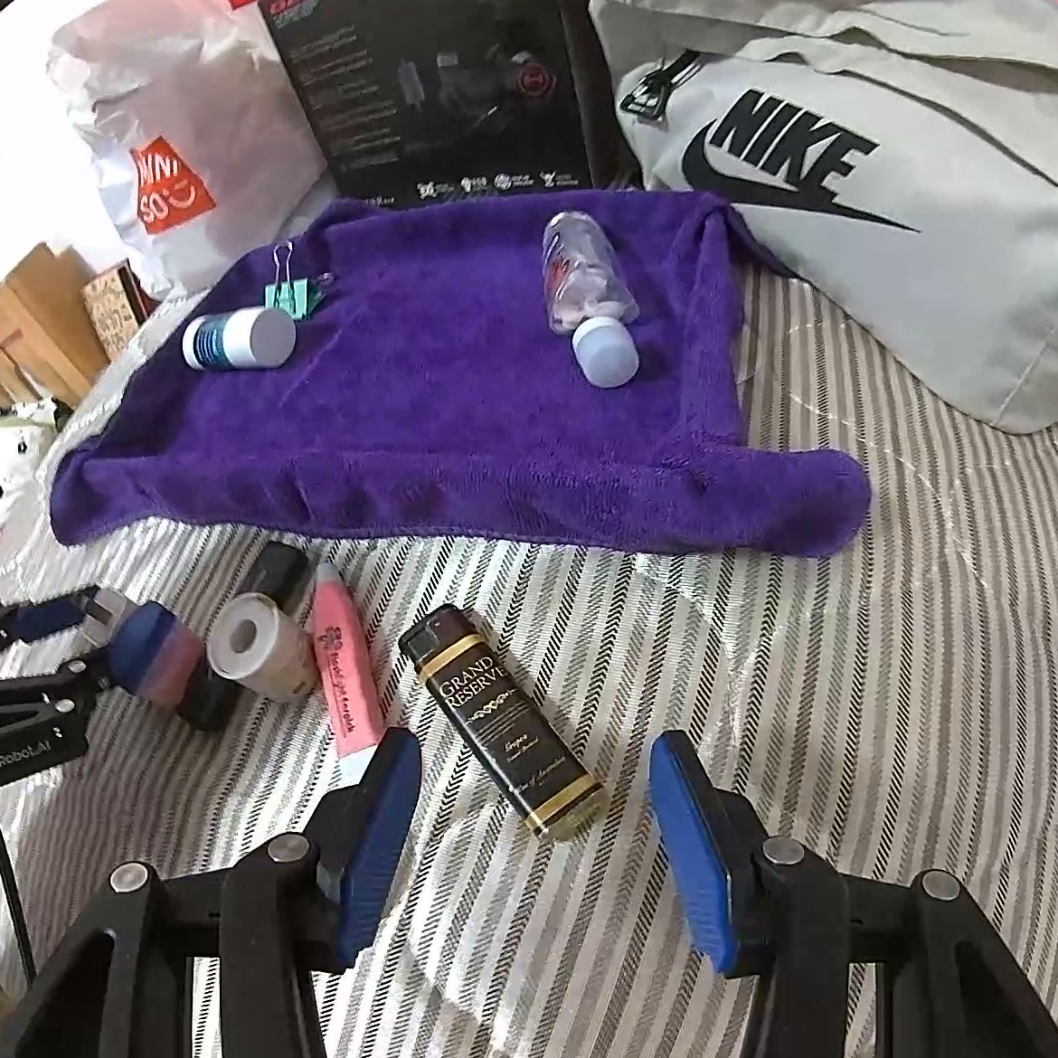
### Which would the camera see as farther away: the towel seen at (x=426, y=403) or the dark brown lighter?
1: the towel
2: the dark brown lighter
1: the towel

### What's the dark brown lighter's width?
22 mm

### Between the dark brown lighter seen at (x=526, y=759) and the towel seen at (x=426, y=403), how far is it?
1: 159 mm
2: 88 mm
1: 159 mm

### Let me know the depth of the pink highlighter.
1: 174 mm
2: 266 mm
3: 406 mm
1: 174 mm

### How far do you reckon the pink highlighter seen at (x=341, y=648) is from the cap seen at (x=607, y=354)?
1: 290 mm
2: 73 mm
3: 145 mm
3: 145 mm

